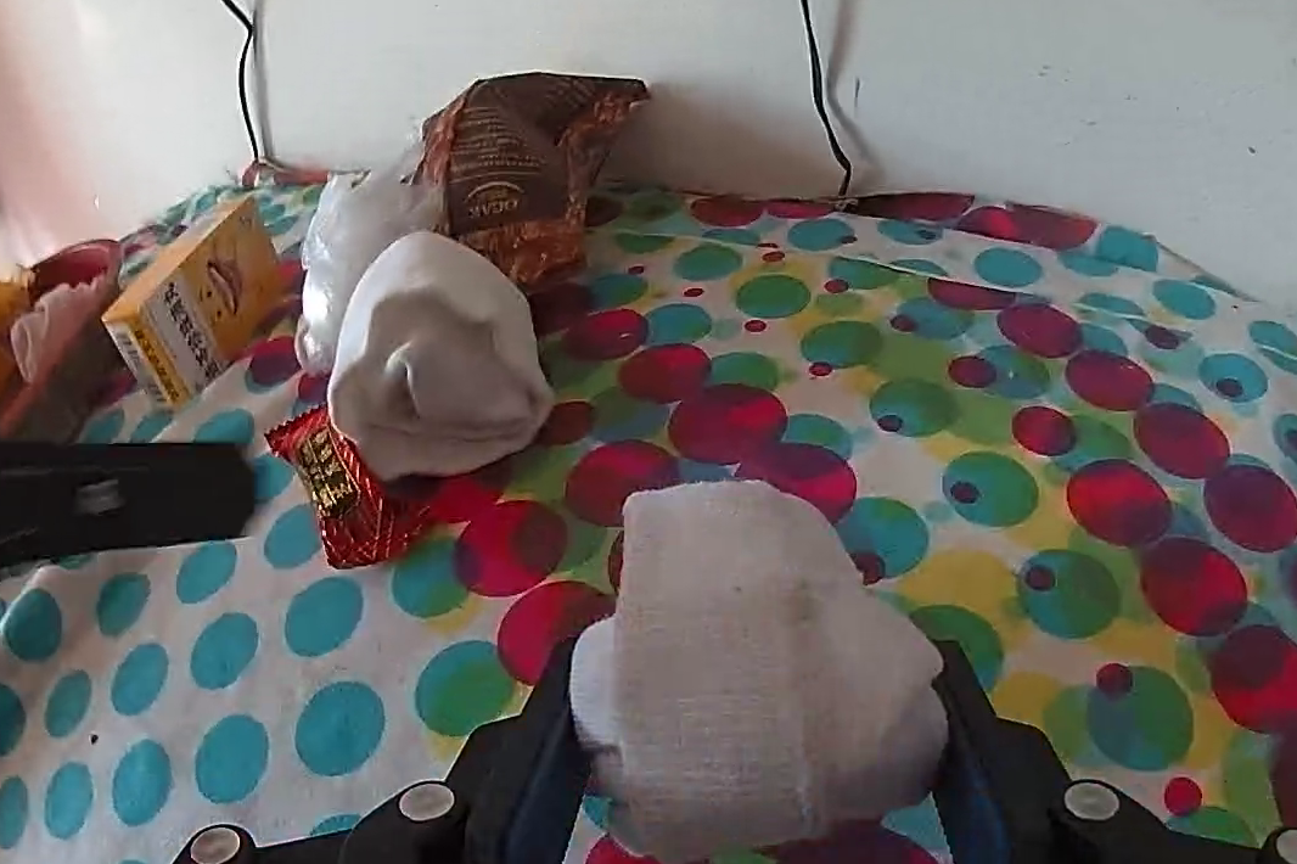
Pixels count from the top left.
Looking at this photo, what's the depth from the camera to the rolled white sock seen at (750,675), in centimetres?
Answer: approximately 8.7 cm
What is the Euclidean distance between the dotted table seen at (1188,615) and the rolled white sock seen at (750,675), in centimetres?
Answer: approximately 11.6 cm
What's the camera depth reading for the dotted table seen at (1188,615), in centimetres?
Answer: approximately 14.8 cm
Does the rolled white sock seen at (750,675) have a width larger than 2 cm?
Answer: yes
